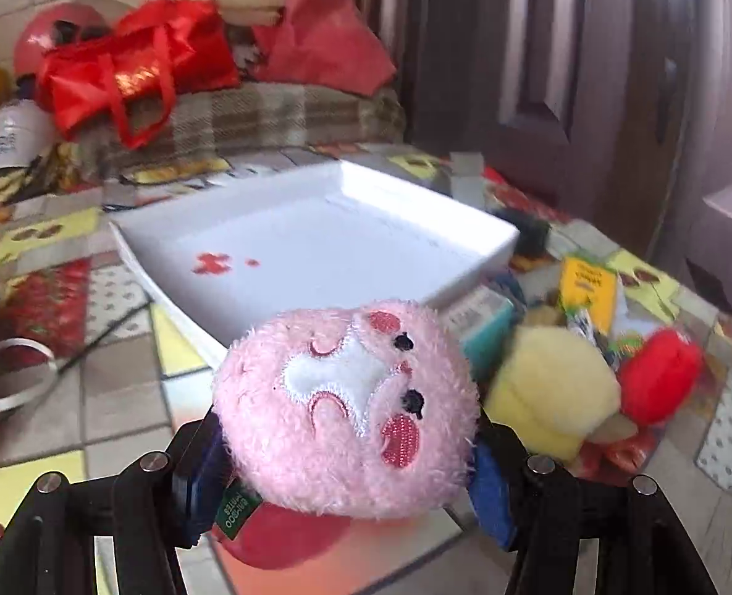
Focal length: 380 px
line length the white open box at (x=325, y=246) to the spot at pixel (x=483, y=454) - 288 millimetres
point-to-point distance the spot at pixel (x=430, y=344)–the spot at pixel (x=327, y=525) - 109 millimetres
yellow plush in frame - yes
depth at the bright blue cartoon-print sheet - not visible
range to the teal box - 202 millimetres
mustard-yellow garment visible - no
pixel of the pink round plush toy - (x=346, y=409)
